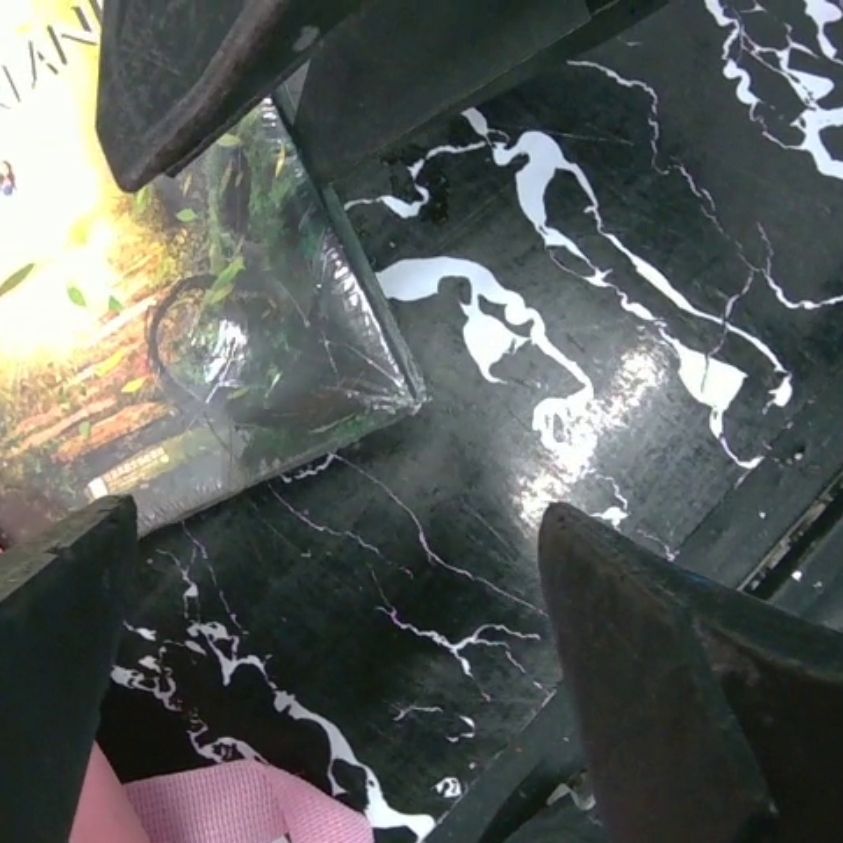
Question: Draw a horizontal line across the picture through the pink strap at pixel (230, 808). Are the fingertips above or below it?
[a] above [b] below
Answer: a

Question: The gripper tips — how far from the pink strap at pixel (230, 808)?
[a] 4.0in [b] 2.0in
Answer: a

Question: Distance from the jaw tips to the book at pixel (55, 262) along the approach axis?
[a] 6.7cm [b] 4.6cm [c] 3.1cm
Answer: a

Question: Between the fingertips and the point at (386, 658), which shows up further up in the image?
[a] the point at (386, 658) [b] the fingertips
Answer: b

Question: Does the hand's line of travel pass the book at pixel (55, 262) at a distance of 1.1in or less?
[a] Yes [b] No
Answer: b

